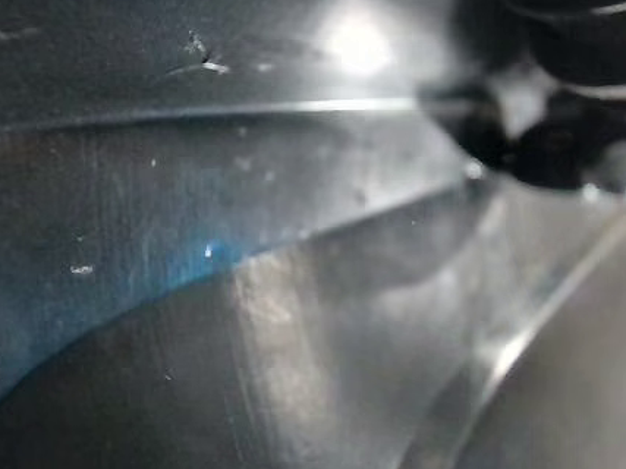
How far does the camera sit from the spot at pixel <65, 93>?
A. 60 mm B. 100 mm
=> A
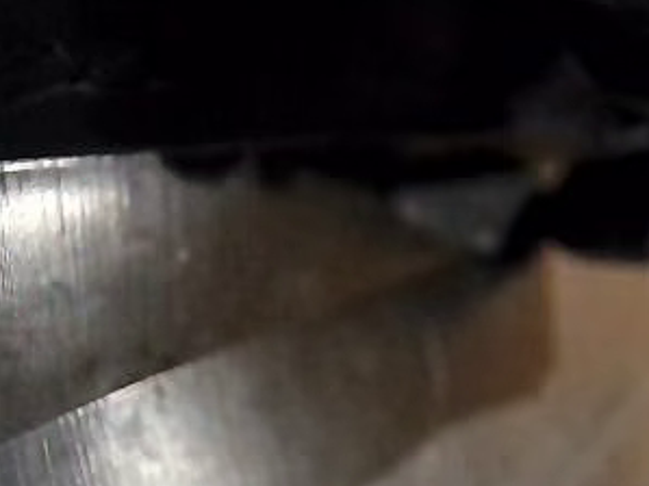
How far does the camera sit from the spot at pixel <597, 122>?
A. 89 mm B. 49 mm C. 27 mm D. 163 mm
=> A
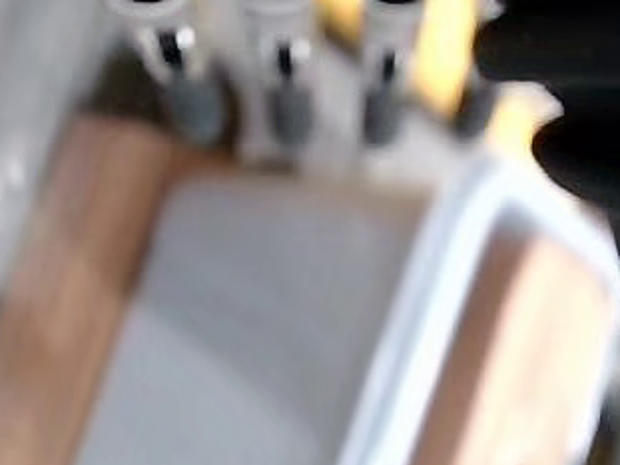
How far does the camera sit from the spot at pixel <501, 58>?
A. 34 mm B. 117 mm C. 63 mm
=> C
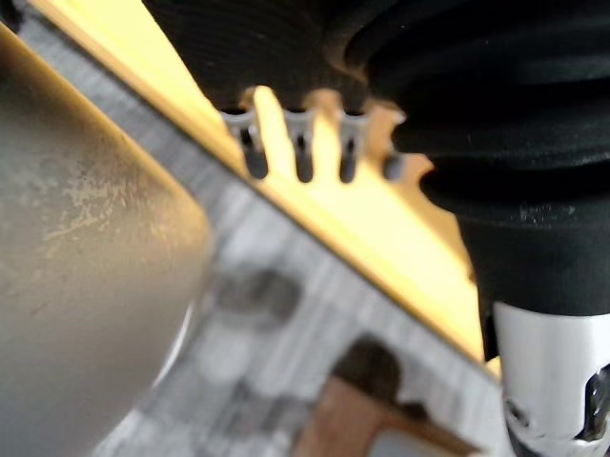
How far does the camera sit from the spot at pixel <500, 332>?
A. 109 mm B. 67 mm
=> B
